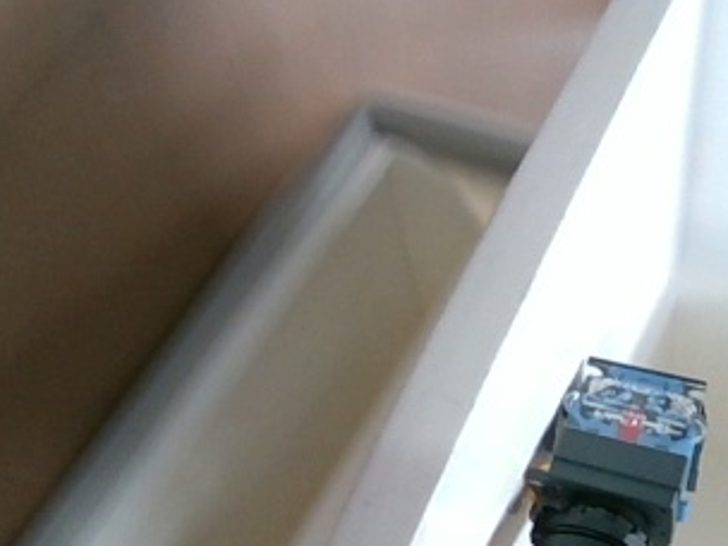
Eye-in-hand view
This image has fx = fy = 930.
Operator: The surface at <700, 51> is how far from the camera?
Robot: 0.241 metres
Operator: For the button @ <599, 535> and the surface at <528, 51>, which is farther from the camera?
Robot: The surface at <528, 51>
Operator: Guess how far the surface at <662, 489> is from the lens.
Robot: 0.208 metres
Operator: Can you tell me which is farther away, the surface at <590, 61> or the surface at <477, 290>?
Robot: The surface at <590, 61>
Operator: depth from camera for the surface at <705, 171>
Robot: 0.279 metres
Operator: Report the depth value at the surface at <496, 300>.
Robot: 0.141 metres
